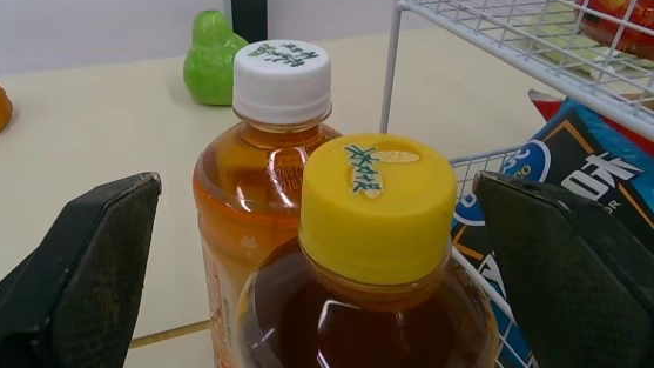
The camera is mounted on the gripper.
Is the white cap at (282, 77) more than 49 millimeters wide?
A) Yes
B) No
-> B) No
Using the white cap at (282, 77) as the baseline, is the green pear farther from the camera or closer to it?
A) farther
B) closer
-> A) farther
